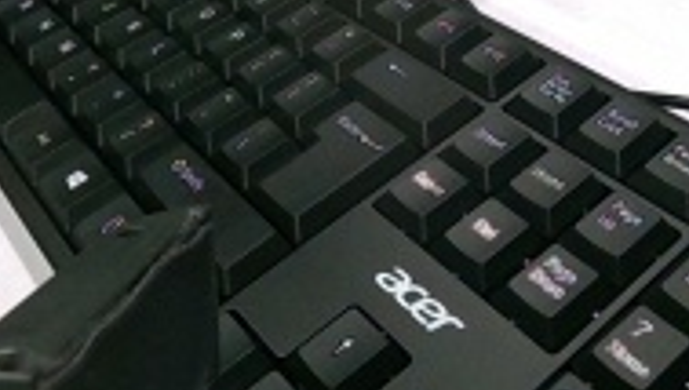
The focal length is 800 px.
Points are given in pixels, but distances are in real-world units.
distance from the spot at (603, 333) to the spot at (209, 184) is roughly four inches
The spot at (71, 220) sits eight inches from the camera.
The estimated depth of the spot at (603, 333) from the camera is six inches.
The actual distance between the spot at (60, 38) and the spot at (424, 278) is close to six inches.
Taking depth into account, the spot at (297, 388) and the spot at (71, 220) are three inches apart.
